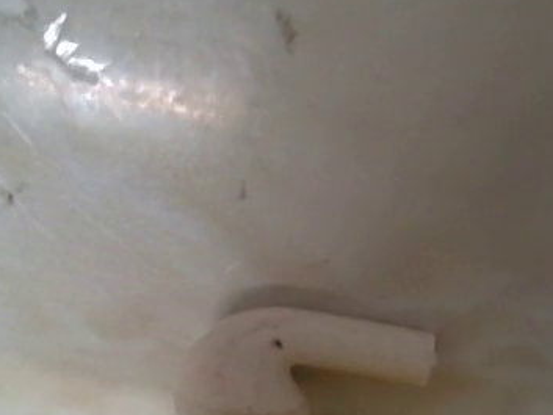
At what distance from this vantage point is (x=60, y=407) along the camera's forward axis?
9.2 centimetres

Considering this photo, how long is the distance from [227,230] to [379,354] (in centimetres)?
2.2

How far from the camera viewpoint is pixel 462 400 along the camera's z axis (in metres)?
0.073

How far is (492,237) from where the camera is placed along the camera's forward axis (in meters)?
0.061

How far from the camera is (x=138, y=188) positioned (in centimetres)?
6.8

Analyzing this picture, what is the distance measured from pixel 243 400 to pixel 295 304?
0.053 feet

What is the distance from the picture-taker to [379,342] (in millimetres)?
69

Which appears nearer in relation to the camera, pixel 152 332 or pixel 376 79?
pixel 376 79

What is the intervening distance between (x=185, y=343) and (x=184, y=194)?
0.073 feet

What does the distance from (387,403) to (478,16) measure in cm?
4.8

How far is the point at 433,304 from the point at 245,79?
0.032 m

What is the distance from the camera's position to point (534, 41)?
2.01 inches

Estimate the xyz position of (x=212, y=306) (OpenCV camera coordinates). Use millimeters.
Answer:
(-8, 12, 74)

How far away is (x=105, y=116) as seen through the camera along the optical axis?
0.210ft

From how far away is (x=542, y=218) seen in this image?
0.059 meters

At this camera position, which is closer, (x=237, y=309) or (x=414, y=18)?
(x=414, y=18)

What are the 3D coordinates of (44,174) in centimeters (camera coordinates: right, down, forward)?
(-2.5, -0.4, 7.0)

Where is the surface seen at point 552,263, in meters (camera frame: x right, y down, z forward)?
(0.028, 0.006, 0.061)

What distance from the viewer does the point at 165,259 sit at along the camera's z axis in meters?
0.072

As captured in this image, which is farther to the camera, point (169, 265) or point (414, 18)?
point (169, 265)
